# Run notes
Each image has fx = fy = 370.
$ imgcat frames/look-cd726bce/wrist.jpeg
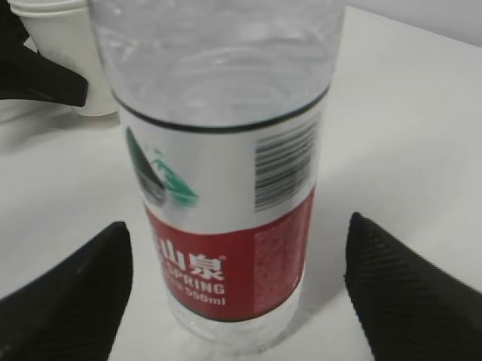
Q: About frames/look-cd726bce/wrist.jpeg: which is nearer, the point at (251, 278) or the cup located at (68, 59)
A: The closer one is the point at (251, 278).
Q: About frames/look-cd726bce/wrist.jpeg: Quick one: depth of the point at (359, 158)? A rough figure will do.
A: It's about 11 inches away.
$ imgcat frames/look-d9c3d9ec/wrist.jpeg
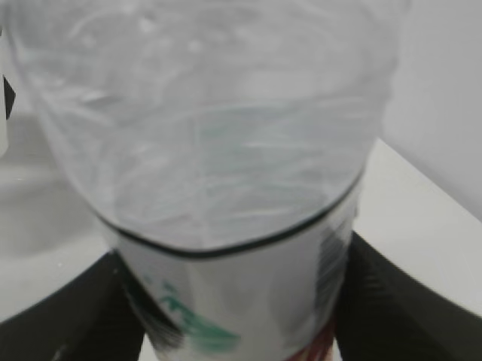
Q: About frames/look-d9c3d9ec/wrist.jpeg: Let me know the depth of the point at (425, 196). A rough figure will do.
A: It's 15 inches away.
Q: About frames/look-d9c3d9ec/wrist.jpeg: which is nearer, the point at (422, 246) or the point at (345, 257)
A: The point at (345, 257), it seems.
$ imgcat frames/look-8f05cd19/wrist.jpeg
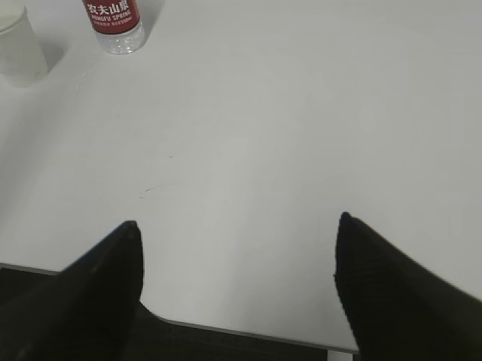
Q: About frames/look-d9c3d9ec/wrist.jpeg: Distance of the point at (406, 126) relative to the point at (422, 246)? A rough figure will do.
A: The distance is about 6 inches.
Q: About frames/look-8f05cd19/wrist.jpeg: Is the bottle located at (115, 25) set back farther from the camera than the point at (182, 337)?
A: Yes.
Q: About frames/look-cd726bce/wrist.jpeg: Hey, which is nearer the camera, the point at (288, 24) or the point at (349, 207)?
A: The point at (288, 24), it seems.
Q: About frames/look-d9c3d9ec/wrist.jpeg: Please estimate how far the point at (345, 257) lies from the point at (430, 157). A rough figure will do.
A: Just about 14 inches.
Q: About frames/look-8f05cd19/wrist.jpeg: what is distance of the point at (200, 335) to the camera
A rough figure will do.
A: Approximately 12 inches.
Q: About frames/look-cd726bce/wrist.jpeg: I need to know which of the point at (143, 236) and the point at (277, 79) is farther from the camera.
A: The point at (143, 236) is the more distant one.
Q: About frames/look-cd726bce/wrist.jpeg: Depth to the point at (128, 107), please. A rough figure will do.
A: The depth is 4 inches.
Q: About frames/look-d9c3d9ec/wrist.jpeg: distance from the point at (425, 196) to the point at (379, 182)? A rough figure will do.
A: My estimate is 2 inches.
